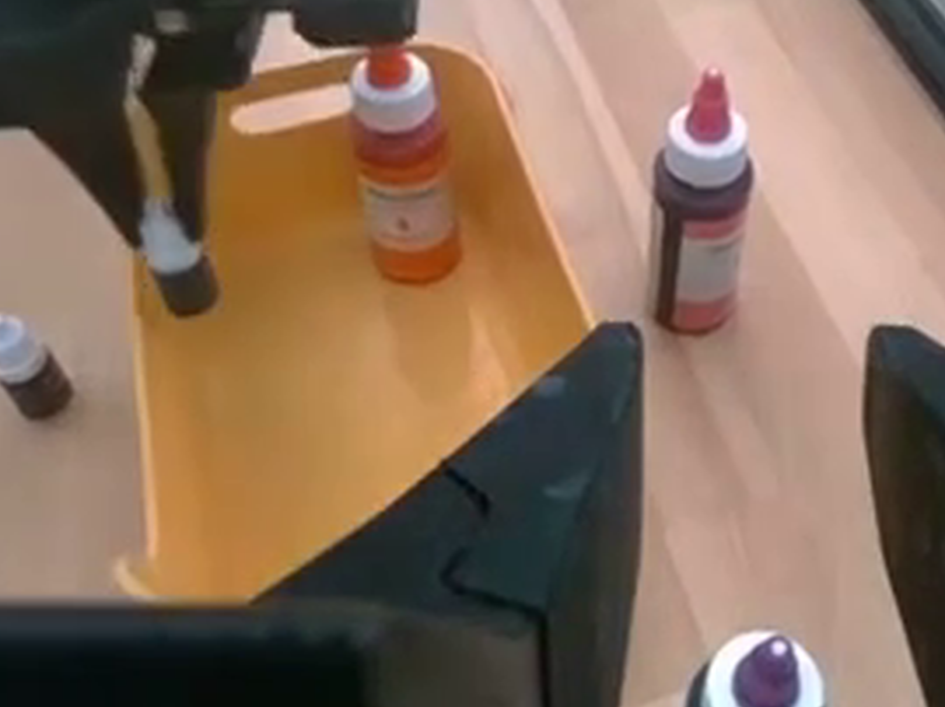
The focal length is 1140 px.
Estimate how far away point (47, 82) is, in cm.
26.4
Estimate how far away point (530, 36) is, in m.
0.560
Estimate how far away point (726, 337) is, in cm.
44.4
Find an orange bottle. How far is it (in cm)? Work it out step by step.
Location: (400, 134)
Opposite edges: (362, 171), (448, 158)
Apparent span = sqrt((448 - 362)^2 + (171 - 158)^2) = 87 px
True span ≈ 3.1 cm
Distance = focal length * true span / apparent span = 1140 * 3.1 / 87 = 40.6 cm
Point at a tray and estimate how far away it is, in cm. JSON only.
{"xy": [313, 390], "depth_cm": 41.4}
